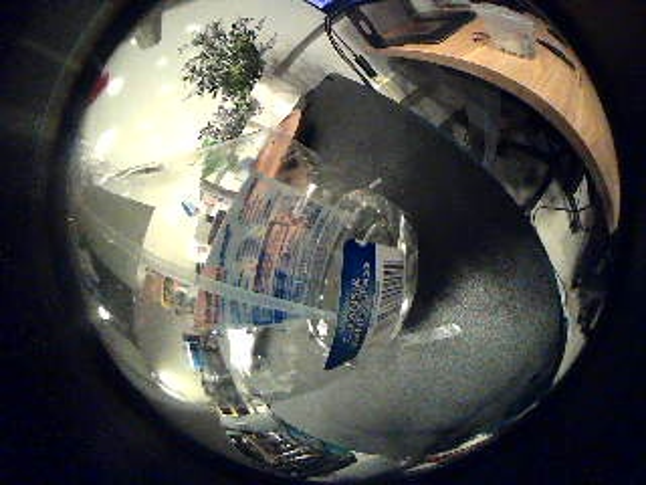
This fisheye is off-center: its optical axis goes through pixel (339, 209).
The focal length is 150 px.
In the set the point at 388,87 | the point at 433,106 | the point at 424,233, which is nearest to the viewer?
the point at 424,233

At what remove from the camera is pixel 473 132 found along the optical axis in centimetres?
35.8

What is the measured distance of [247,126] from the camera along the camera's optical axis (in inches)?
14.94

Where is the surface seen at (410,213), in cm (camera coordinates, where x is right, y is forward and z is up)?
(5.4, 11.8, -0.6)

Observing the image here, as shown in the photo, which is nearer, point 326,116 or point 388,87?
point 326,116

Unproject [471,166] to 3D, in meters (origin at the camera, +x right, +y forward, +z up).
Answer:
(0.099, 0.094, 0.030)

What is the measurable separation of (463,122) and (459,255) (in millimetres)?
1014

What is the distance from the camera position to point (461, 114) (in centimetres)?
65.4

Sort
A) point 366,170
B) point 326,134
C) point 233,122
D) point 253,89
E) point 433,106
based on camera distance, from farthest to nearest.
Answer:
point 433,106 > point 233,122 > point 253,89 > point 326,134 > point 366,170

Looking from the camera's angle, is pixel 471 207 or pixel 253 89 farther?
pixel 253 89

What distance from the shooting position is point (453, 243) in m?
0.090

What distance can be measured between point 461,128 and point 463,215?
3.289 feet

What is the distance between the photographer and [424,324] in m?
0.082

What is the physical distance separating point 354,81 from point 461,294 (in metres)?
0.388

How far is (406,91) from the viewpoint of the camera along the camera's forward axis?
56.5 centimetres

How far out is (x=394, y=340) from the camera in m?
0.089

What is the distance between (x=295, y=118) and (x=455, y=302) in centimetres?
40.5

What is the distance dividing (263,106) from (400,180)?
0.457 metres

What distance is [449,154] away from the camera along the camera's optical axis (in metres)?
0.109

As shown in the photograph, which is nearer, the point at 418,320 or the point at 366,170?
the point at 418,320

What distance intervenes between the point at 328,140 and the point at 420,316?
0.261m

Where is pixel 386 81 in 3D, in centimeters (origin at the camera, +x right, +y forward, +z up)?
(17.6, 51.6, 52.5)

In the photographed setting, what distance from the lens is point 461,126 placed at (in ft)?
2.307
